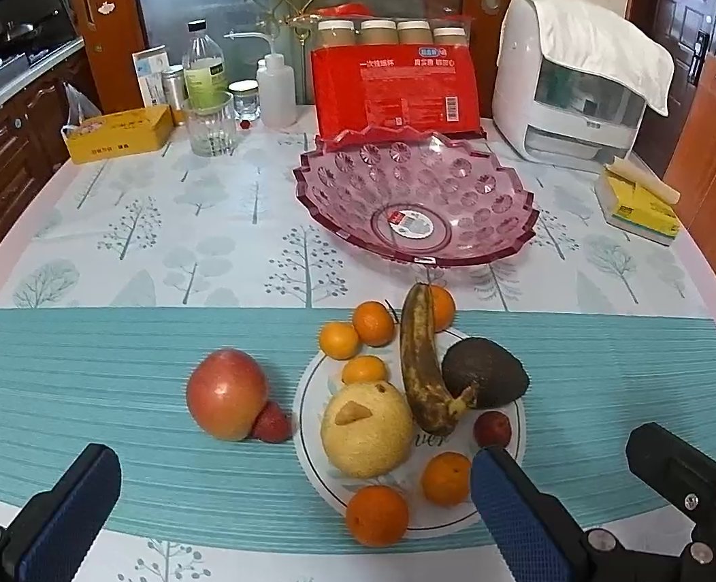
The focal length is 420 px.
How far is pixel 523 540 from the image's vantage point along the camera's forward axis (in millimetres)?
78

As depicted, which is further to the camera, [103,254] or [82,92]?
[82,92]

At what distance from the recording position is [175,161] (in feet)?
1.960

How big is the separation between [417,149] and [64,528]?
0.566 metres

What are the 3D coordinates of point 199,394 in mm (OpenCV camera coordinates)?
(-113, 74, 279)

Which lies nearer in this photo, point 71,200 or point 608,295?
point 608,295

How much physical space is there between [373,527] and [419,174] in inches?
17.41

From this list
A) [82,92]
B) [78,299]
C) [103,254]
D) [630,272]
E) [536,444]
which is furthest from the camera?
[82,92]

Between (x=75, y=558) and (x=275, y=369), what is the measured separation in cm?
29.6

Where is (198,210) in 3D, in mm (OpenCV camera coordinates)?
(-203, -108, 509)

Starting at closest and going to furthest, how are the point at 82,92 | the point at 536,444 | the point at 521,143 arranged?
the point at 536,444 → the point at 521,143 → the point at 82,92

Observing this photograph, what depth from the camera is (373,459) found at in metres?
0.268

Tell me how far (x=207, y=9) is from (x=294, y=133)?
1.042 ft

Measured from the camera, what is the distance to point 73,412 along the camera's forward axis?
0.306 metres

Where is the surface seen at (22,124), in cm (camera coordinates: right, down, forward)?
(-128.2, -71.9, 117.1)

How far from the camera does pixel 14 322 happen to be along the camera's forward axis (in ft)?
1.201

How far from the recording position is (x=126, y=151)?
0.613 meters

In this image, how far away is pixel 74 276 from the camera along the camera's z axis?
41.9cm

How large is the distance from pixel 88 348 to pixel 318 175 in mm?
320

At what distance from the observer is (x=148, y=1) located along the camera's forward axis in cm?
57.9

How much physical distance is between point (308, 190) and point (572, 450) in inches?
14.58

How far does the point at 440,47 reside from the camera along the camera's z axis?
58.5 centimetres
